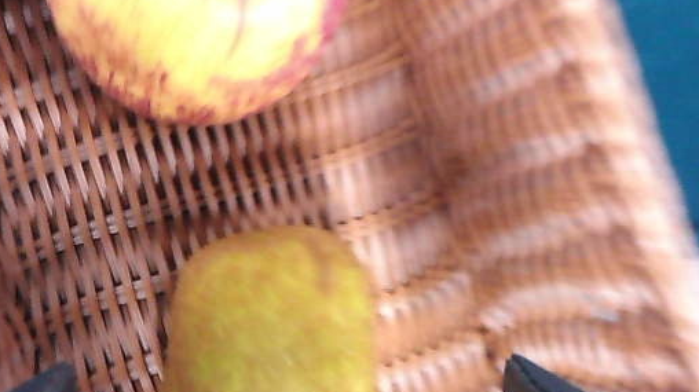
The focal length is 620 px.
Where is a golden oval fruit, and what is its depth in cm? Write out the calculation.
Pixel: (270, 370)
Opposite edges: (164, 373), (376, 373)
Apparent size = 376 − 164 = 212 px
True size ≈ 5.0 cm
Distance from the camera = focal length × true size / apparent size = 620 × 5.0 / 212 = 14.6 cm
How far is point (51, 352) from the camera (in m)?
0.182
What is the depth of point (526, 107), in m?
0.162
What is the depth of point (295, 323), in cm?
13.8
